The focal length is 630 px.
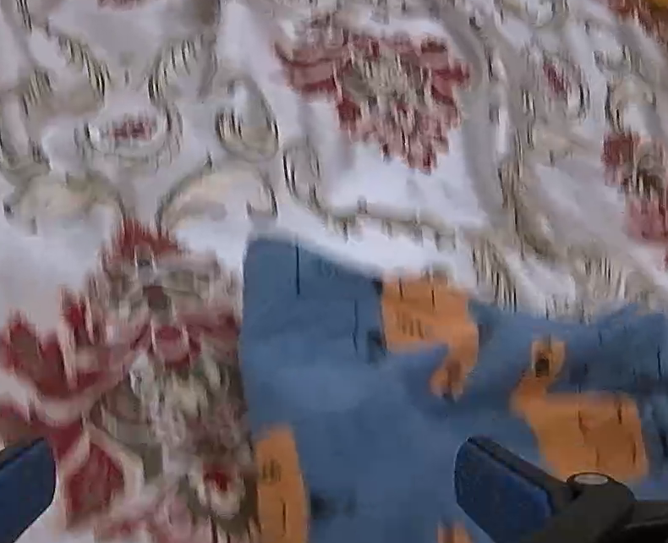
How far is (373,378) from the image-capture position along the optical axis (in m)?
0.203

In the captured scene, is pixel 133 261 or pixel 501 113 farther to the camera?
pixel 501 113

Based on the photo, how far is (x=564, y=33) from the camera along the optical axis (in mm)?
525

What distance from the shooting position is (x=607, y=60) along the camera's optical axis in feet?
1.655

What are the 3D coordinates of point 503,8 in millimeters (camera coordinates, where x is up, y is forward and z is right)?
(251, 550, 168)

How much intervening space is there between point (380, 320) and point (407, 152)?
8.62 inches

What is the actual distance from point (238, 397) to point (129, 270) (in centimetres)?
9.1

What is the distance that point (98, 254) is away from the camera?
267 millimetres

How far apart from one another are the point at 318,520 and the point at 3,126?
0.282m

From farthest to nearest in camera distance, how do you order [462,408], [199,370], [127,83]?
[127,83]
[199,370]
[462,408]

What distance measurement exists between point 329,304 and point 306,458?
0.065 m

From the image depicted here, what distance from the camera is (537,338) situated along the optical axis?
224mm

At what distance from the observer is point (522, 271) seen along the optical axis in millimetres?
327

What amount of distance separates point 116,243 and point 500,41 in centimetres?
38.3

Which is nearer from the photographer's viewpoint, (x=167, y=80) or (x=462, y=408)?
(x=462, y=408)

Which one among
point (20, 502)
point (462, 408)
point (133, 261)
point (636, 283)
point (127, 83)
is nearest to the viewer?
point (20, 502)

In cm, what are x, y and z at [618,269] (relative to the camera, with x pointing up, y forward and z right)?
(0.2, 35.2, 17.3)

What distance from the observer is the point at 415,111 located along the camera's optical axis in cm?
43.7

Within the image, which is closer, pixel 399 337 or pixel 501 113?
pixel 399 337

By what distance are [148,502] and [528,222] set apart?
0.279 meters

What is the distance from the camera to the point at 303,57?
1.454 feet

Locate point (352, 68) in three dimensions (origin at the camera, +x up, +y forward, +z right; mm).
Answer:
(148, 441, 16)

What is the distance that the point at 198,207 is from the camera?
0.331 meters
